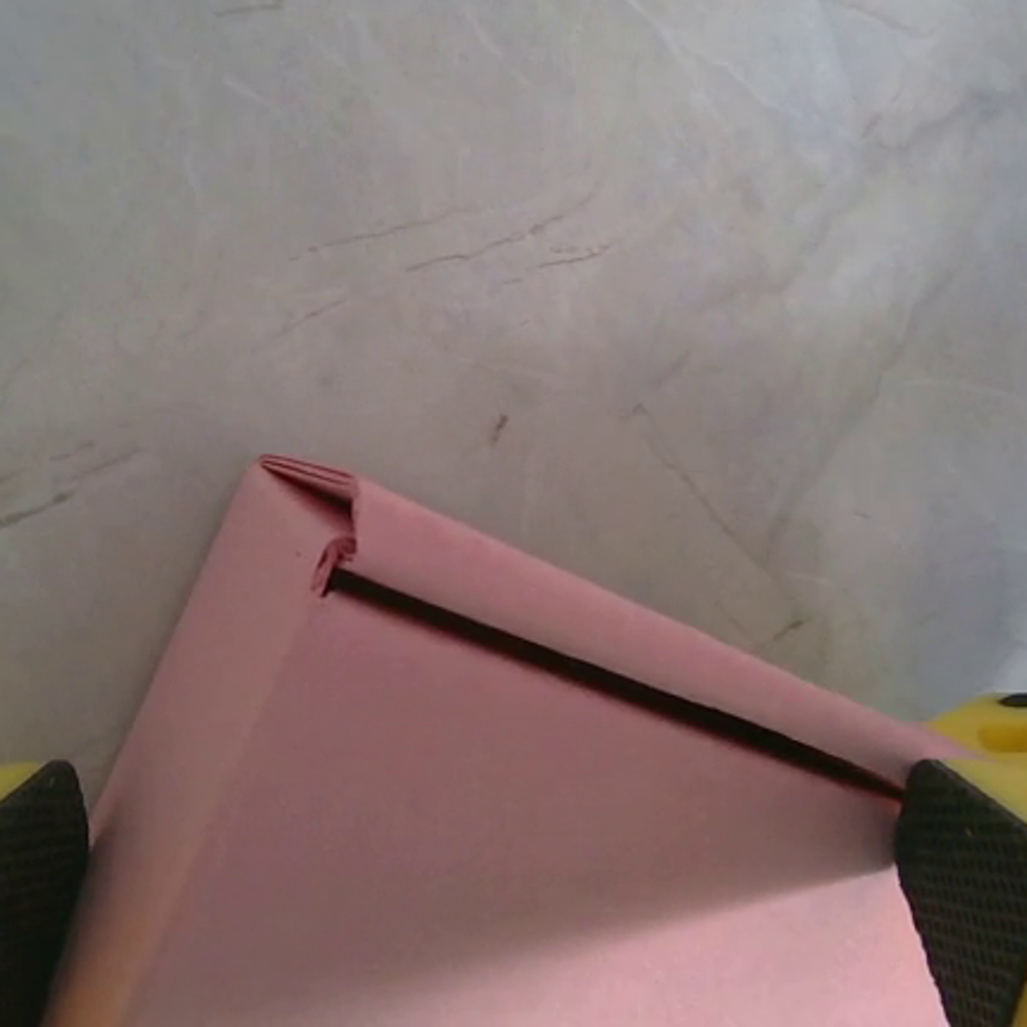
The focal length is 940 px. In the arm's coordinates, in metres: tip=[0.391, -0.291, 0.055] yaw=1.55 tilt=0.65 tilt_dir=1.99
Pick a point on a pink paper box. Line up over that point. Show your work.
Pink paper box: pixel (433, 782)
Where the gripper would land: (493, 811)
Error right in the picture: about -0.012 m
Error up in the picture: about 0.011 m
Picture right, in the arm's axes = (cos(yaw), sin(yaw)) = (cos(1.55), sin(1.55)) = (0.021, 1.000)
Picture up, in the arm's axes = (-sin(yaw), cos(yaw)) = (-1.000, 0.021)
Move = error right * picture right + error up * picture up = -0.012 * (0.021, 1.000) + 0.011 * (-1.000, 0.021) = (-0.011, -0.012) m
Target = tip + move = (0.391, -0.291) + (-0.011, -0.012) = (0.380, -0.303) m
Distance to move = sqrt((-0.011)^2 + (-0.012)^2) = 0.016 m
Lined up to begin with (within 0.02 m)? 0.016 < 0.02, so yes
